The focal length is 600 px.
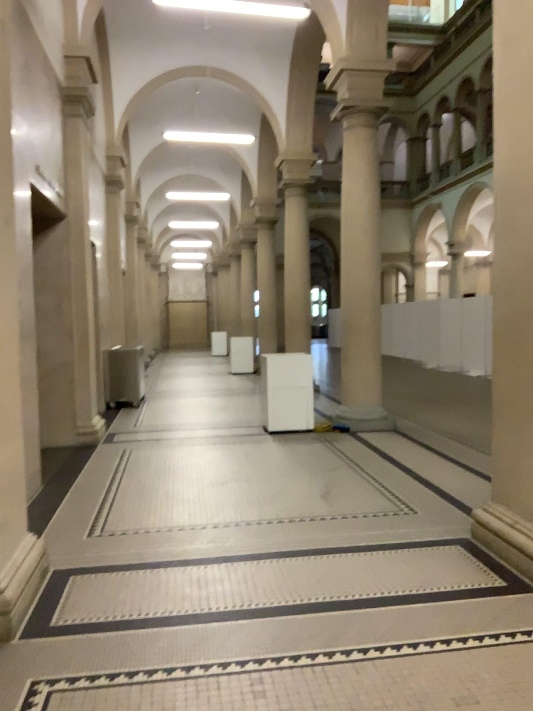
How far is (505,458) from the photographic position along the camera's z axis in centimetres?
370

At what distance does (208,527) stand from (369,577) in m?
1.32

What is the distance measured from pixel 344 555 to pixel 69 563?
5.55 ft

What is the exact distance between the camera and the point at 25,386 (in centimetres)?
338

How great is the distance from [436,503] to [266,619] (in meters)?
2.13

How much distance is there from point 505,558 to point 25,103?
156 inches

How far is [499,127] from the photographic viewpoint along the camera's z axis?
363 cm

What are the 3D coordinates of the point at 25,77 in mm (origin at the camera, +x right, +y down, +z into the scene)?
(-1480, -1681, 3641)

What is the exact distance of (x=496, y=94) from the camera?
3611mm

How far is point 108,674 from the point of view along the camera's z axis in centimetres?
250

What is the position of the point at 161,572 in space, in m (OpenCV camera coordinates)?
(-0.63, 1.29, 3.53)

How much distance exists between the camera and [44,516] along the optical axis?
4457 mm

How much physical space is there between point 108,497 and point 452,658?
3.14 meters

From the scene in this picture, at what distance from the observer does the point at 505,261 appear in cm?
359

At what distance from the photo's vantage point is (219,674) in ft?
8.17

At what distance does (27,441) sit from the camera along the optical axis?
3.50m

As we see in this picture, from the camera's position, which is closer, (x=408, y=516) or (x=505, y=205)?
(x=505, y=205)

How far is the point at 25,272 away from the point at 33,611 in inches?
70.4

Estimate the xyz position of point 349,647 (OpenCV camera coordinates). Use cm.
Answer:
(37, 131, 267)

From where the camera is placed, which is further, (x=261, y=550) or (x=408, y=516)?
(x=408, y=516)
